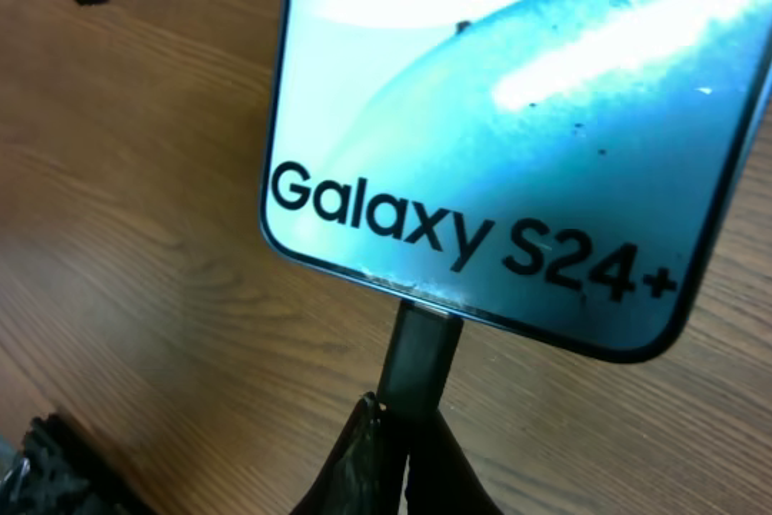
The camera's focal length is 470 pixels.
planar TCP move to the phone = Right by 1 inch, up by 2 inches.
